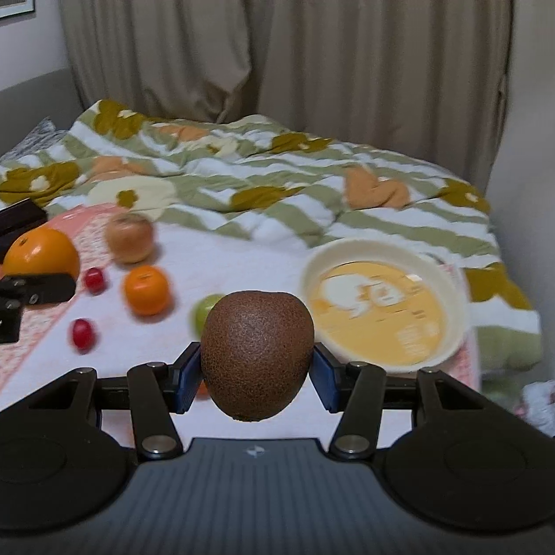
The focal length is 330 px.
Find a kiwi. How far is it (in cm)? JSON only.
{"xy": [258, 337], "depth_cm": 11.8}
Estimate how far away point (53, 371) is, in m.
0.292
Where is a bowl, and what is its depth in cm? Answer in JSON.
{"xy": [419, 269], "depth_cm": 38.1}
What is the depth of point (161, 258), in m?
0.429
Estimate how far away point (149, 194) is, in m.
0.878
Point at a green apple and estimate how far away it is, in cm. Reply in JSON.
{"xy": [197, 311], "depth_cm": 30.8}
